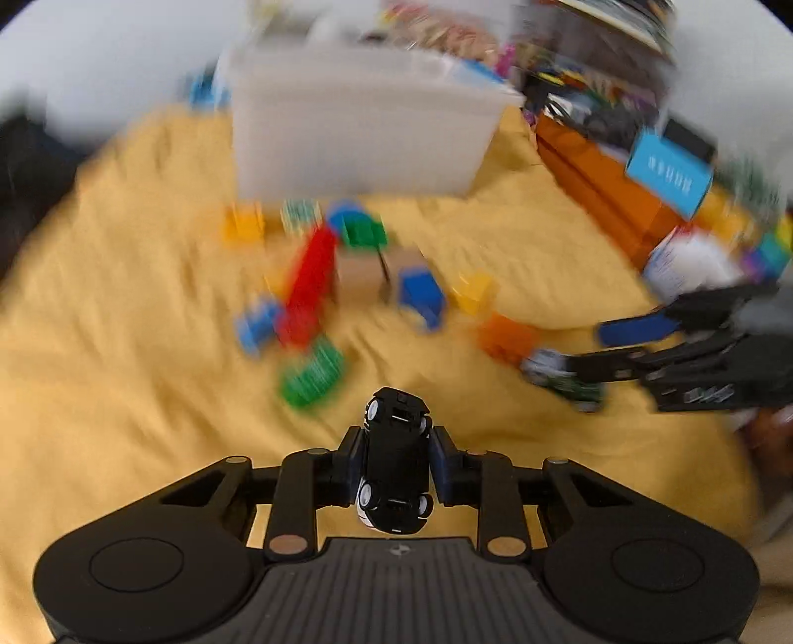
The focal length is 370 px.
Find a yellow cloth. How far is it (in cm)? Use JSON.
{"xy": [128, 383], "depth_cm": 16.4}
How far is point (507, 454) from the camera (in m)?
0.187
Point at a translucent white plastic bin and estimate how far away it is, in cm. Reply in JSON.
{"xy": [337, 122], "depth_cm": 24.7}
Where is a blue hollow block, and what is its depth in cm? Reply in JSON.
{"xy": [257, 325], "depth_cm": 19.9}
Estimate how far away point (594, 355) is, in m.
0.188
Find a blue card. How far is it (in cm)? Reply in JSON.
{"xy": [681, 180], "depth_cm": 27.9}
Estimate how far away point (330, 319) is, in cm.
23.4
